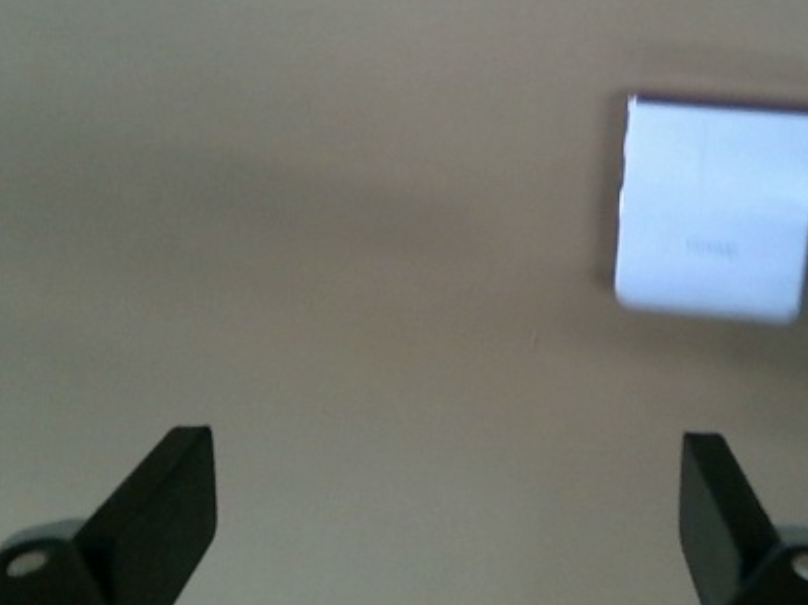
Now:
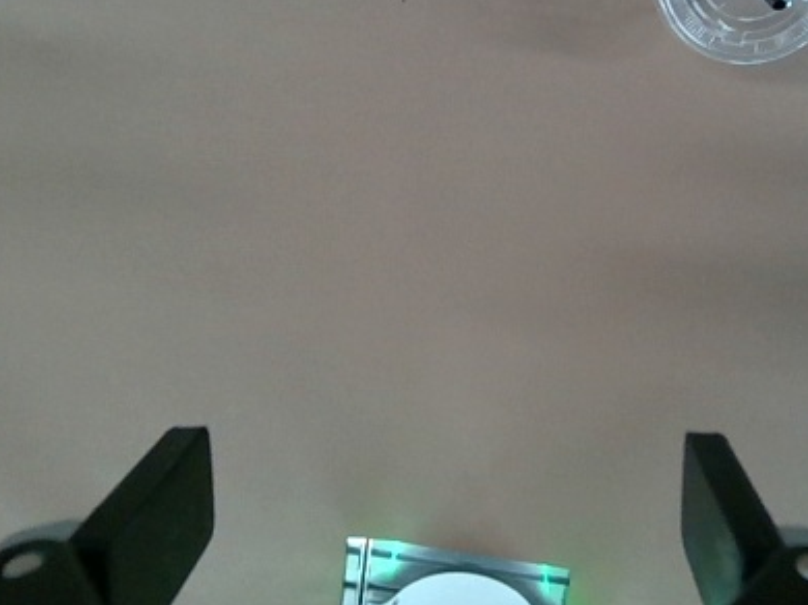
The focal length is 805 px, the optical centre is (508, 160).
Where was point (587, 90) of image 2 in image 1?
out of view
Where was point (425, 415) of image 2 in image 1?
out of view
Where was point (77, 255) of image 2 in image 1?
hidden
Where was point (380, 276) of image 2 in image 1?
out of view
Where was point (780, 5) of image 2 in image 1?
out of view
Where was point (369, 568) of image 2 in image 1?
out of view
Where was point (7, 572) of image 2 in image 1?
on the gripper
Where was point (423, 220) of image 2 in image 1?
out of view
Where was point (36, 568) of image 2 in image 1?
on the gripper
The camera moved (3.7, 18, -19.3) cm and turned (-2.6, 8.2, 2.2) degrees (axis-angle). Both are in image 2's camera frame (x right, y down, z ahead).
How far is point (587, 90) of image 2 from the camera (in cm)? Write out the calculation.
In image 1: out of view, so can't triangulate
Depth by eye ≈ 57.1 cm
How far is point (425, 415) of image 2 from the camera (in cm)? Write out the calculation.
In image 1: out of view, so can't triangulate
Depth by eye ≈ 66.0 cm
